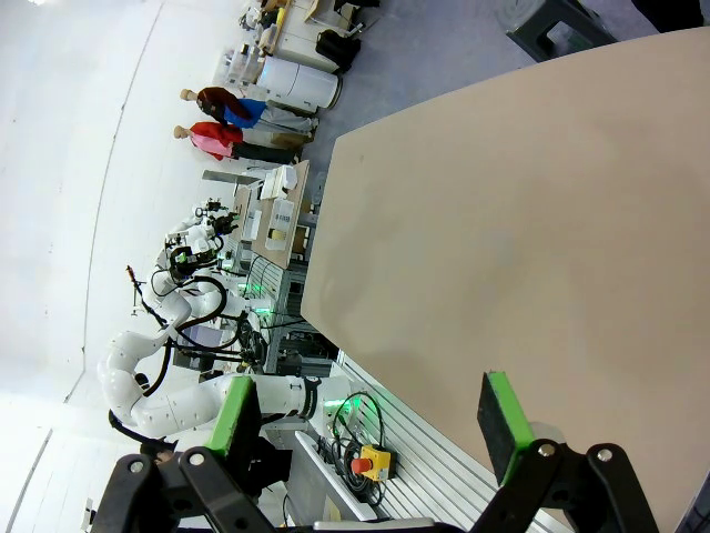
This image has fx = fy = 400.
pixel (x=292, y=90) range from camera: 4291 millimetres.
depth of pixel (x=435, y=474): 782 millimetres.
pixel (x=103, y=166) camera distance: 4547 millimetres.
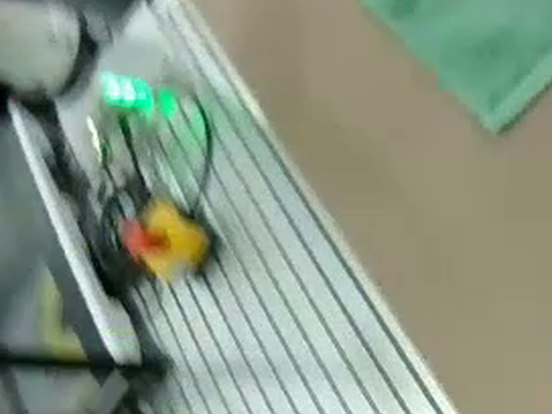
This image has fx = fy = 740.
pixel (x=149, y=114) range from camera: 1061 millimetres.
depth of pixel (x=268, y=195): 872 millimetres.
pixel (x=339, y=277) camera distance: 776 millimetres.
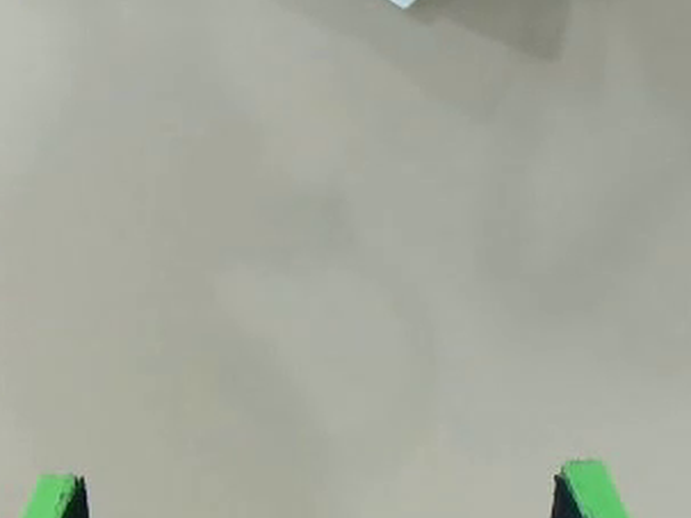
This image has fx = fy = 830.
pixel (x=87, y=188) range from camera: 358 millimetres.
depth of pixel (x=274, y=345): 356 millimetres.
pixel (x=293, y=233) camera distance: 359 millimetres.
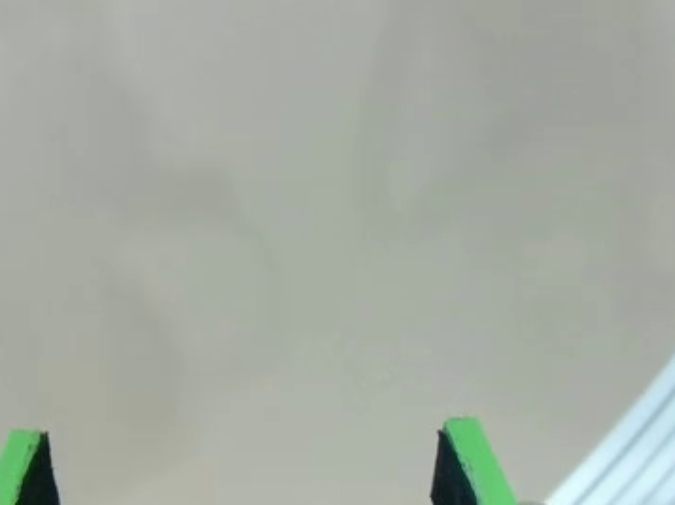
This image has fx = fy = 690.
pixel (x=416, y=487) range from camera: 388 millimetres.
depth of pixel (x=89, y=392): 355 millimetres.
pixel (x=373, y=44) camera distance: 389 millimetres.
